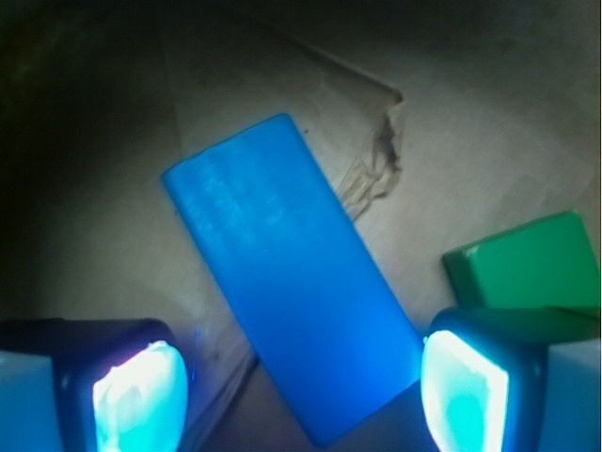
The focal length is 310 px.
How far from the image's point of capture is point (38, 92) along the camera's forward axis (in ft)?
0.284

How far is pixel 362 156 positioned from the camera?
0.078 metres

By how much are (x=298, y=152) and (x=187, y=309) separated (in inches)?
1.83

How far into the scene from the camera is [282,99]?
8.2 centimetres

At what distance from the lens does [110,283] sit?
0.078 meters

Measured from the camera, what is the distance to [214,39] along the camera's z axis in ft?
0.283

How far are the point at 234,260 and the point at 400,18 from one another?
0.079 meters

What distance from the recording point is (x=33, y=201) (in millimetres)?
83

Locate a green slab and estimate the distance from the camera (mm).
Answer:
(527, 259), 62 mm

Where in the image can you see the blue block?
(292,283)

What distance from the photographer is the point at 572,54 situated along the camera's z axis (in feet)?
0.220

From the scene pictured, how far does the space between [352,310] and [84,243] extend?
7.1cm

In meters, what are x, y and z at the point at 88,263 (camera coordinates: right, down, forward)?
(-0.052, 0.009, 0.079)

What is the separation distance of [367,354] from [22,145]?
0.366ft

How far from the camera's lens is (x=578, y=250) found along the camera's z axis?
62 mm

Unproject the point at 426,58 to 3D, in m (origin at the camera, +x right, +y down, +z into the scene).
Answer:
(0.037, -0.046, 0.080)
